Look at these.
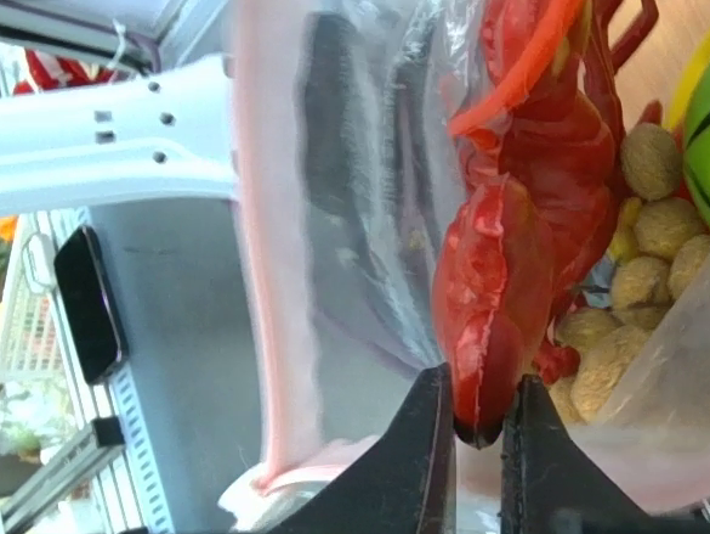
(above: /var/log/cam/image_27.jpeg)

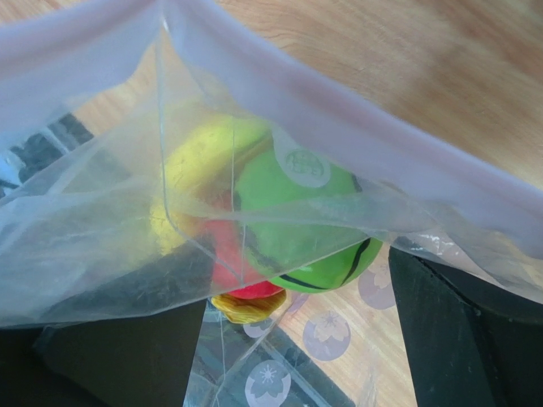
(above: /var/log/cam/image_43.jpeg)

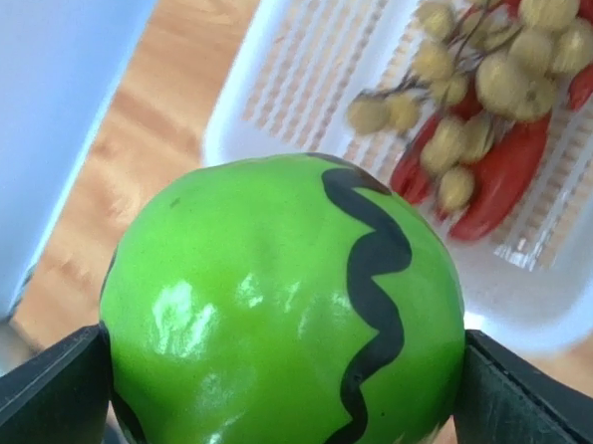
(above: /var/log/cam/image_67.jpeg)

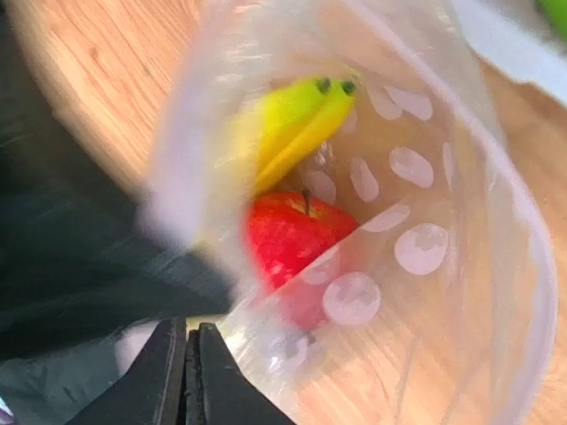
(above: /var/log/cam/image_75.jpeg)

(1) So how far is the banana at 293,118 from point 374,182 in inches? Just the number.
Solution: 3.1
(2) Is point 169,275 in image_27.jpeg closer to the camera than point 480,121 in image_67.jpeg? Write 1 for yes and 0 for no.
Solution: 0
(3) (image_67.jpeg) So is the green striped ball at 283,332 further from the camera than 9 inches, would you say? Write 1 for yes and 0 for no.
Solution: 0
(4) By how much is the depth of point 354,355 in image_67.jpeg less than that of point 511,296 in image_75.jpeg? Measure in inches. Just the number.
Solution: 11.2
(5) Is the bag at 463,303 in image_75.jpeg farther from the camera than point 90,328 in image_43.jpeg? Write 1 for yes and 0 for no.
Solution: 1
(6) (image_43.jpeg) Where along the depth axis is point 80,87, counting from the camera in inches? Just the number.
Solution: 13.4
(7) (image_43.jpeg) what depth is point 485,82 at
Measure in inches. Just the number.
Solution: 8.0
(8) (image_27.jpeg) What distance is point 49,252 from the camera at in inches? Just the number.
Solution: 35.2
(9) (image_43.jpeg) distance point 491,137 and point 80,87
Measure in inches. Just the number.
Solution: 13.2
